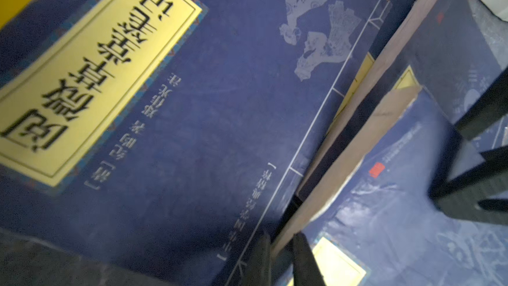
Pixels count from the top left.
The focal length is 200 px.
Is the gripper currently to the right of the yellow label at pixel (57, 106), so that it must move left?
yes

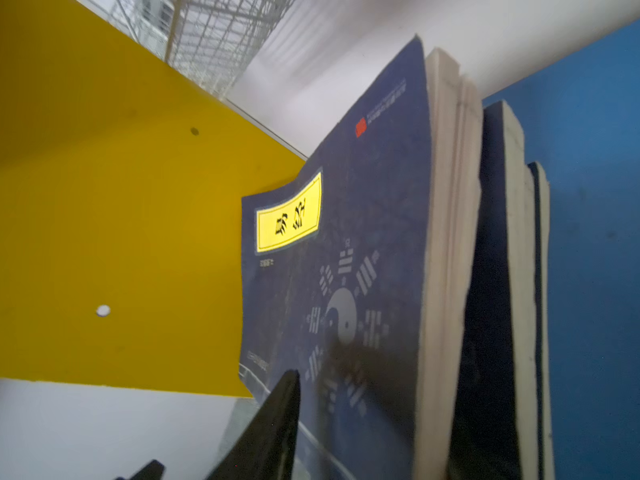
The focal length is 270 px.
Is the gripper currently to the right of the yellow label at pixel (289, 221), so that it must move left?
yes

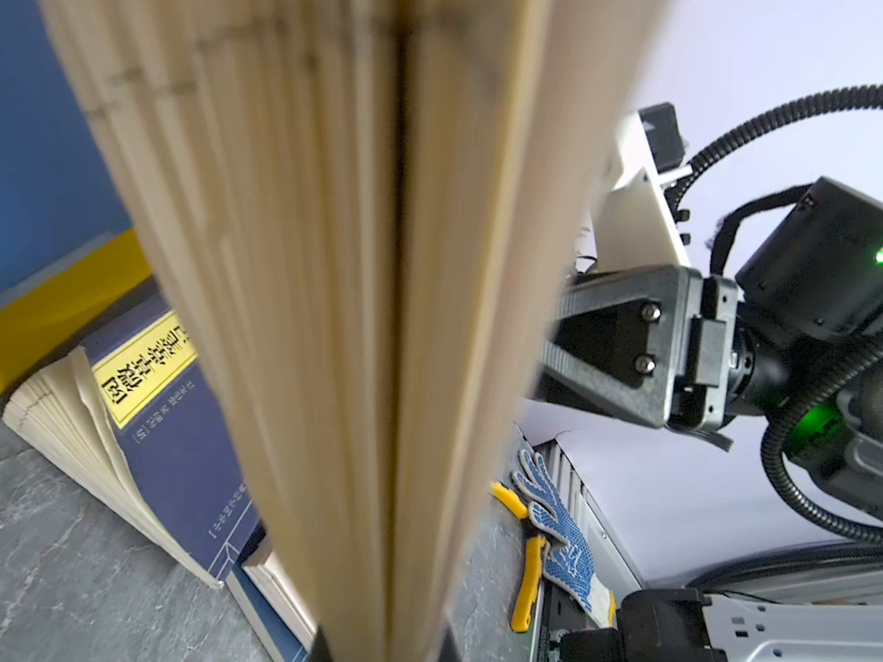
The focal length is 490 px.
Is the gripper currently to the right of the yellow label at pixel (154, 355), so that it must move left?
yes

